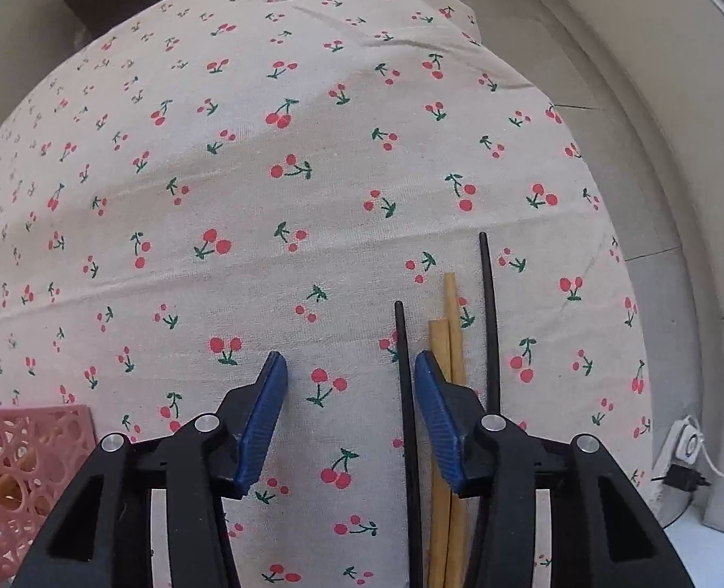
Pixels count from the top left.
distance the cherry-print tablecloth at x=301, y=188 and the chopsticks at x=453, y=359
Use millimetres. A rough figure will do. It comes to 93 millimeters.
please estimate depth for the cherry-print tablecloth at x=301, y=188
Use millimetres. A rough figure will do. Roughly 132 millimeters.
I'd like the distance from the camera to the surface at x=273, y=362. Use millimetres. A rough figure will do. Somewhere near 115 millimeters.
